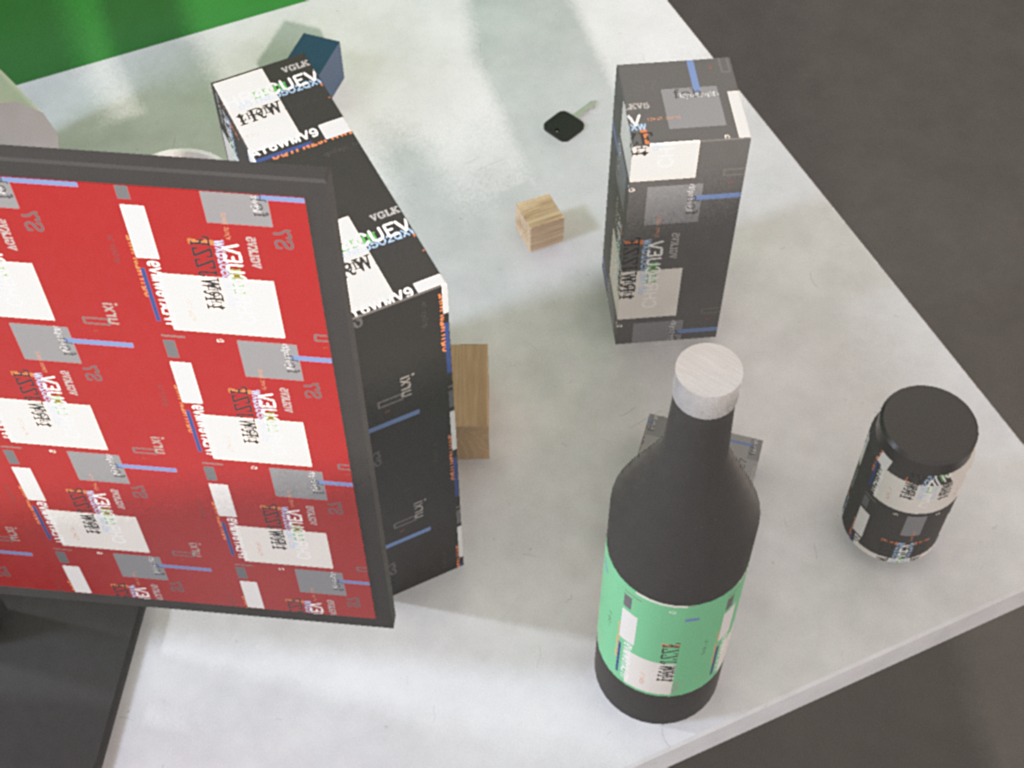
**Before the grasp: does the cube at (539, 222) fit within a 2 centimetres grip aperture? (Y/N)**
N.

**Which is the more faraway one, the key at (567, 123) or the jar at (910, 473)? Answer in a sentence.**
As for the key at (567, 123) and the jar at (910, 473), the farther away is the key.

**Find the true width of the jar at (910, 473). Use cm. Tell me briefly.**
The jar at (910, 473) measures 6.0 centimetres across.

